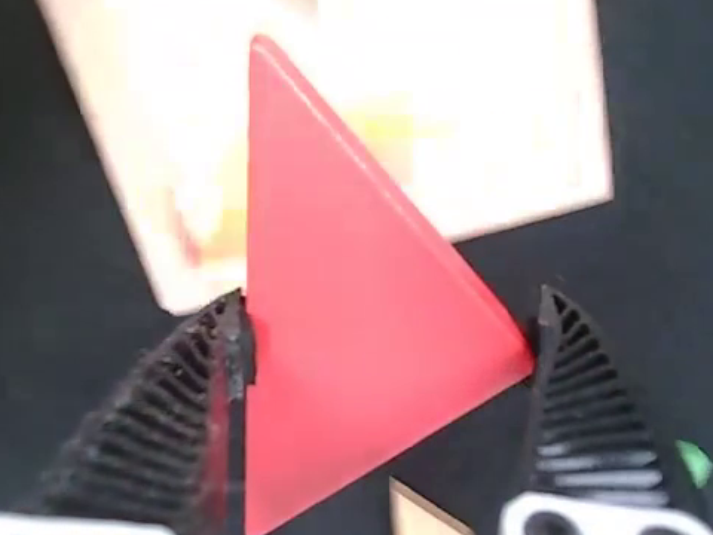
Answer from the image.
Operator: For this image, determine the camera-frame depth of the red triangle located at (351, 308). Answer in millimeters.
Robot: Estimated at 126 millimeters.
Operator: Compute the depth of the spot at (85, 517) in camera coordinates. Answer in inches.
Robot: I'd say 3.2 inches.
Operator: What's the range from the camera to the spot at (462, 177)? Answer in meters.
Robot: Approximately 0.177 meters.
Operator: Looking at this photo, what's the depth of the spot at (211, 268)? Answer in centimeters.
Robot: Depth: 17.5 centimeters.
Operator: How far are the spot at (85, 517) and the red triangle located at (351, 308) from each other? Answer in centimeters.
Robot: The distance is about 5.8 centimeters.
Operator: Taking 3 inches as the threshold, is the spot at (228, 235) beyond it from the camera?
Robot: Yes
